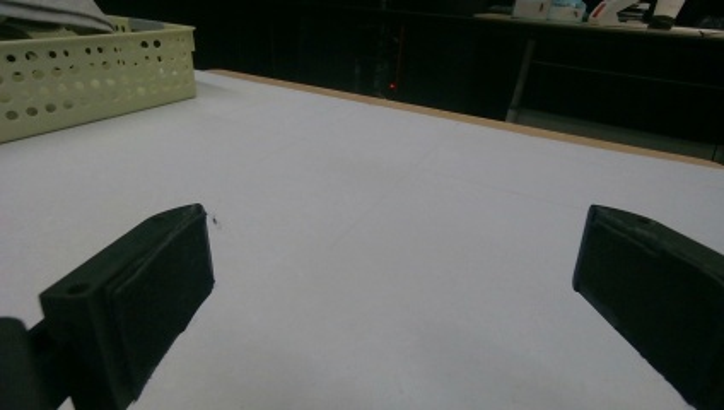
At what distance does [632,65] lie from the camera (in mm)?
1331

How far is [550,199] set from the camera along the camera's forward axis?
0.29m

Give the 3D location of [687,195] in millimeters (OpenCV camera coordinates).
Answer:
(270, -7, 305)

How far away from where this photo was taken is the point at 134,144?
34.0 centimetres

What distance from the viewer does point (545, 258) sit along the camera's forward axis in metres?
0.22

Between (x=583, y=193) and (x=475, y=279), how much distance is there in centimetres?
15.8

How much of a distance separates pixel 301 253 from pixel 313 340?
0.06 meters

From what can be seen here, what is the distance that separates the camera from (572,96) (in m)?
1.46

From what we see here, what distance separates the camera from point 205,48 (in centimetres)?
124.1

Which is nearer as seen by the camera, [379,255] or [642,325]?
[642,325]

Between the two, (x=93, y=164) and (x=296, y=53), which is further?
(x=296, y=53)

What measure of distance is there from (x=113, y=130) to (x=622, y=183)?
0.48 m

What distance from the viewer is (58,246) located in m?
0.21

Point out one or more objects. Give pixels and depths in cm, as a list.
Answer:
- basket (75, 77): 35.9 cm

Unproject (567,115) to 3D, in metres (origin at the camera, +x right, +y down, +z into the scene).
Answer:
(0.839, -0.363, 1.499)

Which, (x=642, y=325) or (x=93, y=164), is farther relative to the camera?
(x=93, y=164)

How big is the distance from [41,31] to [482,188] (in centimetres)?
44.6

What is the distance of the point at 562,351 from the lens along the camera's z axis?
16.7cm
